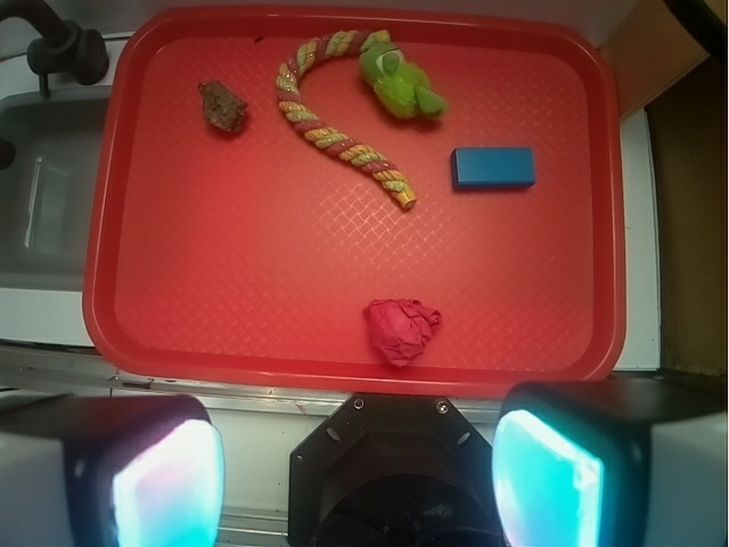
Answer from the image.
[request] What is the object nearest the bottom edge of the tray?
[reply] A crumpled ball of paper
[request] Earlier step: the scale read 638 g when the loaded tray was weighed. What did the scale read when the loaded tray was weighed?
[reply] 638 g
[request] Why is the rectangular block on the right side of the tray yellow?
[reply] The rectangular block on the right side of the tray is blue, not yellow.
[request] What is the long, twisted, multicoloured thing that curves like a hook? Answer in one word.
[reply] Rope
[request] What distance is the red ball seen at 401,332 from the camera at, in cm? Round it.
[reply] 25 cm
